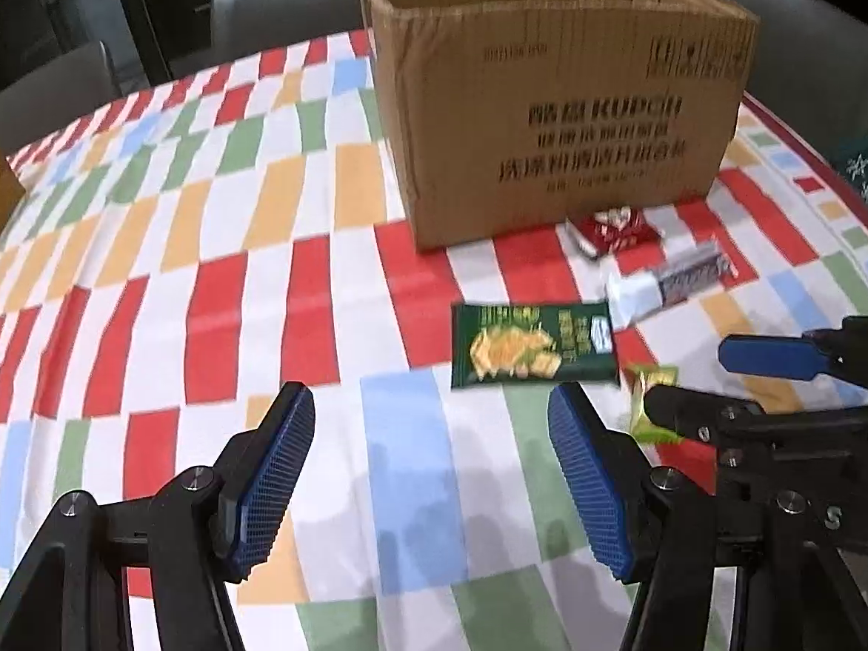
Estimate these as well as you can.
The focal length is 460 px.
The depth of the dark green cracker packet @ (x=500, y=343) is 225mm.
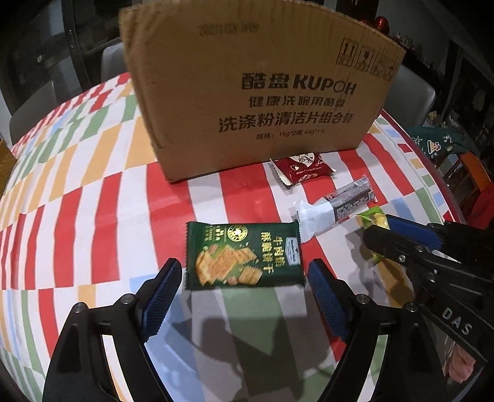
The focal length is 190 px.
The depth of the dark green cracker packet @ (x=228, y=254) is 127mm.
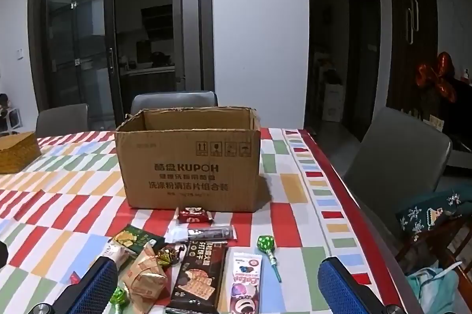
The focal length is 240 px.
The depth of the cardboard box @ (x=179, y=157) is 367mm.
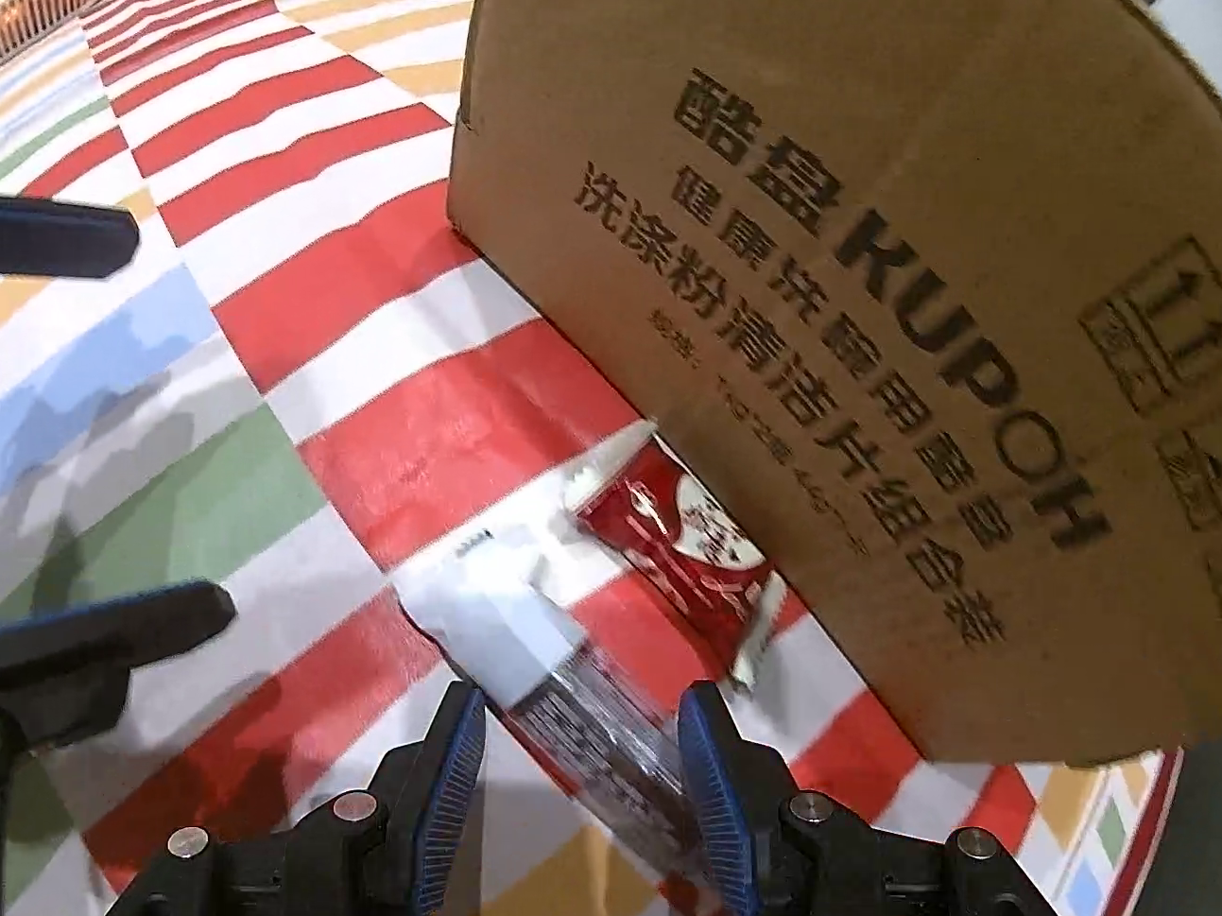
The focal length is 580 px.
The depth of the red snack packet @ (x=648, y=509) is 131mm.
